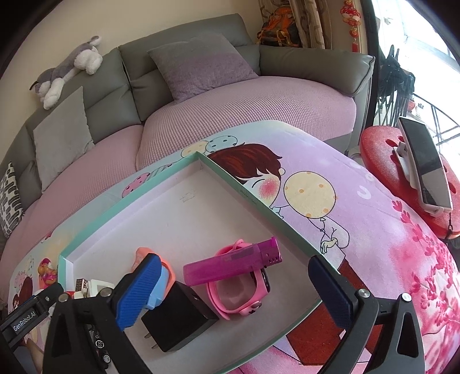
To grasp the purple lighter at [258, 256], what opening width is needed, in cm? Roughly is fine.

2cm

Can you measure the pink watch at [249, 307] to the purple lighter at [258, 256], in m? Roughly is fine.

0.04m

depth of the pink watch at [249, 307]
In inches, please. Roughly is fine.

4in

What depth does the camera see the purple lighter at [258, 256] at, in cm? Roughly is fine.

12cm

